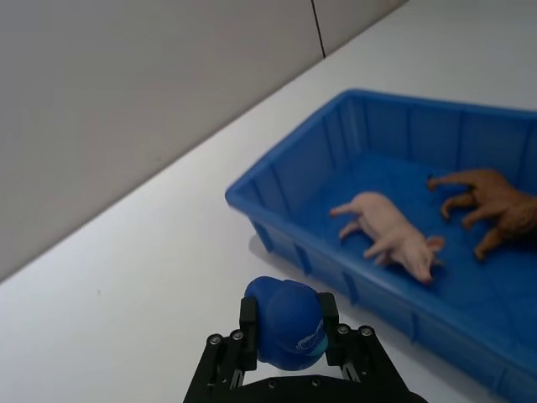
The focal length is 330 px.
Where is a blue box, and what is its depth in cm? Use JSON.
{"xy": [381, 143], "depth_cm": 33.4}
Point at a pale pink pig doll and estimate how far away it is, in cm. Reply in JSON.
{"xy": [399, 243], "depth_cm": 23.1}
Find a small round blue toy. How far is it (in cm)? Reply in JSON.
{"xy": [294, 342], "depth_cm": 15.2}
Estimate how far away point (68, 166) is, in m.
0.403
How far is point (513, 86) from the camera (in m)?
0.372
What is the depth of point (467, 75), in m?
0.417
